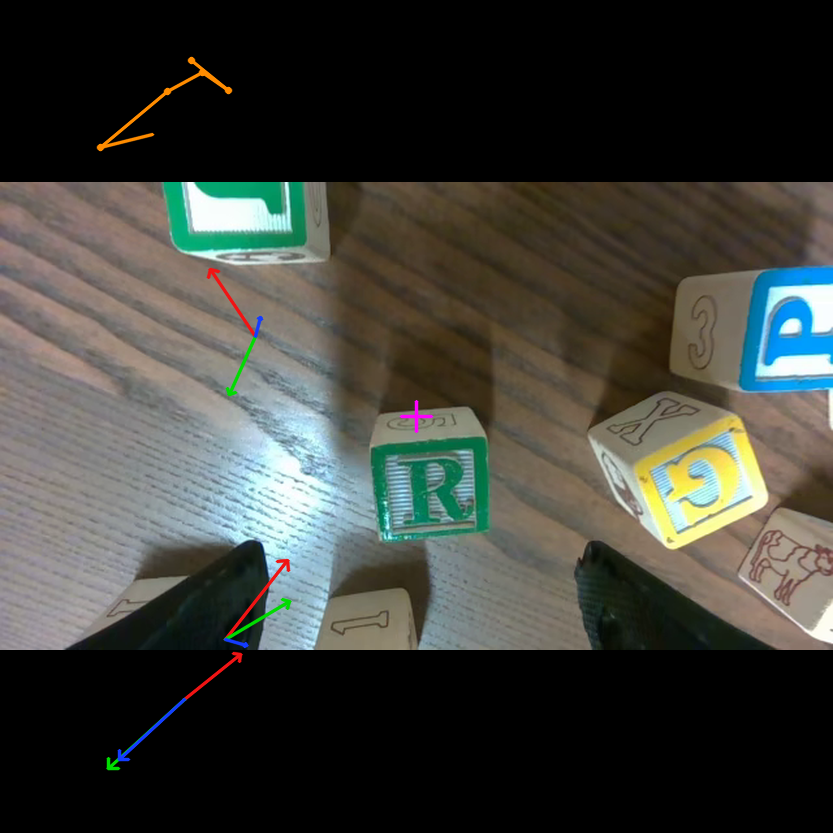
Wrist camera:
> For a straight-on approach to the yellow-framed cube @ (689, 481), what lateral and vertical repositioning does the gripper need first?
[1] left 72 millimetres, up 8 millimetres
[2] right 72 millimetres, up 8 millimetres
[2]
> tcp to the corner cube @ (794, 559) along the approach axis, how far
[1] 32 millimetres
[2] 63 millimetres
[1]
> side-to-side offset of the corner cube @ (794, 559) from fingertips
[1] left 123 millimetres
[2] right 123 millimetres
[2]
